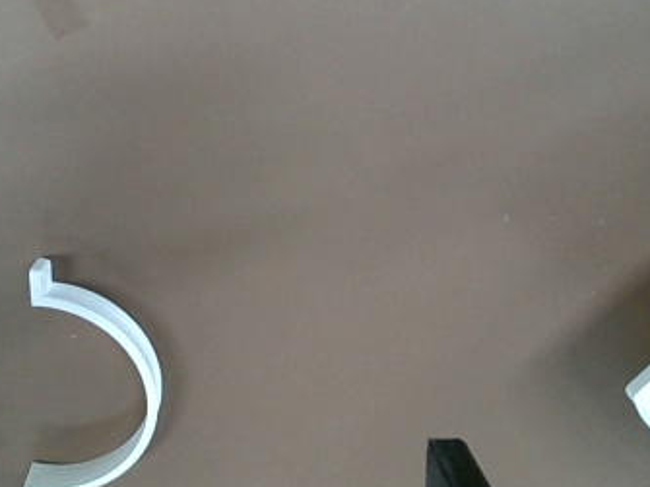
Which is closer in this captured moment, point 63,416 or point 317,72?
point 317,72

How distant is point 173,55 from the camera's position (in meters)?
0.45

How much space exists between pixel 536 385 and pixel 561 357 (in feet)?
0.09

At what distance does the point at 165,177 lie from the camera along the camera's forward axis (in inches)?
19.03

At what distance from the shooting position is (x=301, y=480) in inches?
22.76

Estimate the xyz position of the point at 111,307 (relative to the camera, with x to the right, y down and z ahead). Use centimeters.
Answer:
(-14.6, 4.3, 50.8)

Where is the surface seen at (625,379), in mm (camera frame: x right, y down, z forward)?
(211, 95, 563)

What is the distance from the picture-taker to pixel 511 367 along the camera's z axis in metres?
0.55

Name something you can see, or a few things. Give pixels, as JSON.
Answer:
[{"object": "white half ring", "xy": [150, 381]}]

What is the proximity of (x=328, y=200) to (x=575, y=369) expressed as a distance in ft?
0.71

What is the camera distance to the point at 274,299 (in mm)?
522

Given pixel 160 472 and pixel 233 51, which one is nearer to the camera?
pixel 233 51

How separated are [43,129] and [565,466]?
1.461 feet

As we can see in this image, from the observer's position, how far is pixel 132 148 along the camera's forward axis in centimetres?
47.5

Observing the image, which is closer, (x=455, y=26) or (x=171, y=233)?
(x=455, y=26)

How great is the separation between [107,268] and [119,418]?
118 mm

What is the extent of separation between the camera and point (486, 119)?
48.4 centimetres

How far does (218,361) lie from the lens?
53.6 centimetres
